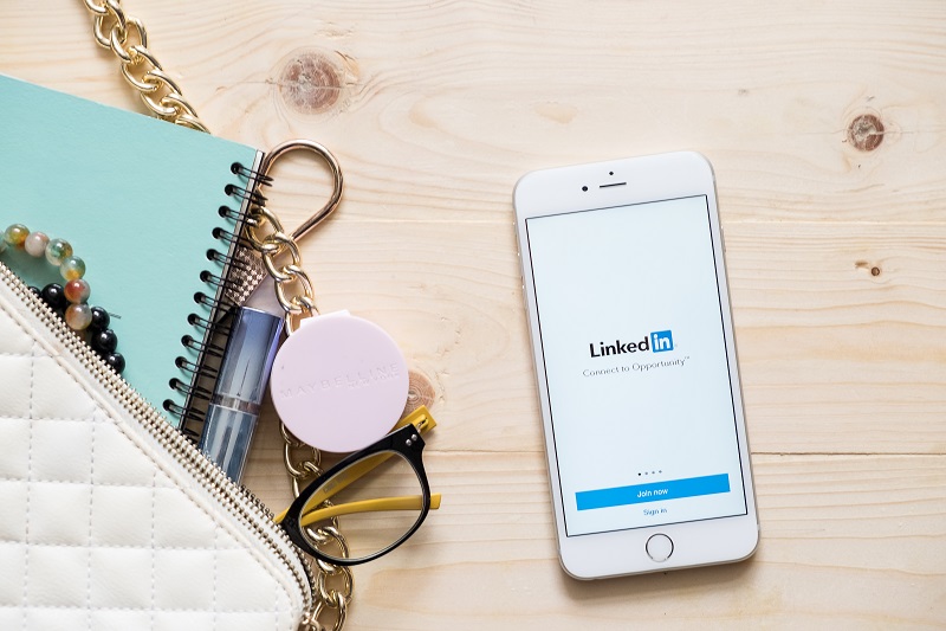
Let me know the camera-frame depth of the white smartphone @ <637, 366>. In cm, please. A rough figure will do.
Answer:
50 cm
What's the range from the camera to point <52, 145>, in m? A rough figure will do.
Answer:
0.48 m
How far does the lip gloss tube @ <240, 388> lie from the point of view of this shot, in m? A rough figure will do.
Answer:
0.49 m
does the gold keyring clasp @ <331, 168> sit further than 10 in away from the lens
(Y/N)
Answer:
Y
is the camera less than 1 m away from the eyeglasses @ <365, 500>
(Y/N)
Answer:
Y
